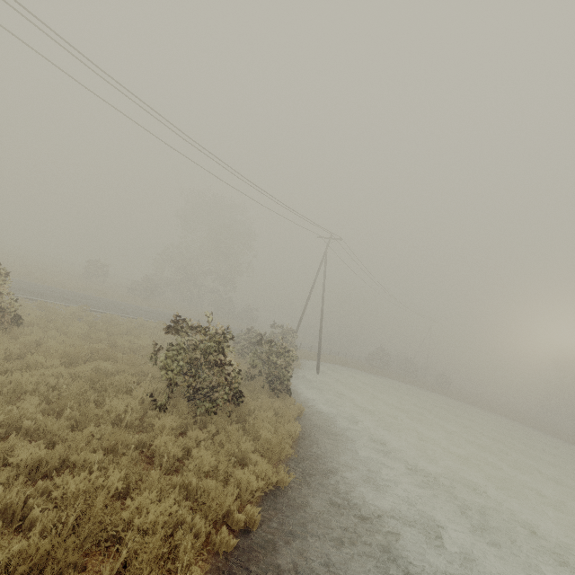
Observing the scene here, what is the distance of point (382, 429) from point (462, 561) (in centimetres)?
842

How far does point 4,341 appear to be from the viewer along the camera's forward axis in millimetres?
8570

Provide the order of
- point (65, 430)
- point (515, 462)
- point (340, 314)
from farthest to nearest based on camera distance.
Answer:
point (340, 314) > point (515, 462) > point (65, 430)

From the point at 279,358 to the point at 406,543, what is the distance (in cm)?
803

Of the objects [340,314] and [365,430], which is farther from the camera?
[340,314]

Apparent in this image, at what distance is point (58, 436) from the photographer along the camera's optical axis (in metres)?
5.71

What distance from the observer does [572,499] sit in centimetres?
1388

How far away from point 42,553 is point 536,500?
1710 cm

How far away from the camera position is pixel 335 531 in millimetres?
5902

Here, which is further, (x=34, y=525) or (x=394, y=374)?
(x=394, y=374)

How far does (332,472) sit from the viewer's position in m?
8.30

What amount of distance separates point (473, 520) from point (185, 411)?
8.90 metres

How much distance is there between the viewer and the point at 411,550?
616 centimetres

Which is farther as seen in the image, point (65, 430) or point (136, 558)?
point (65, 430)

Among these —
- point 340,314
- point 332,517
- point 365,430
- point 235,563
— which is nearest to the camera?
point 235,563

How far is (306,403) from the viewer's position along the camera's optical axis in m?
14.4

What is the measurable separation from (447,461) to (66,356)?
16.1m

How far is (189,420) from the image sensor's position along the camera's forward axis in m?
7.79

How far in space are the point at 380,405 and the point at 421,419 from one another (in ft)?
10.6

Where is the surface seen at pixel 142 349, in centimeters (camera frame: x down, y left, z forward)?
(281, 663, 1313)

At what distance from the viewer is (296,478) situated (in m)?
7.32
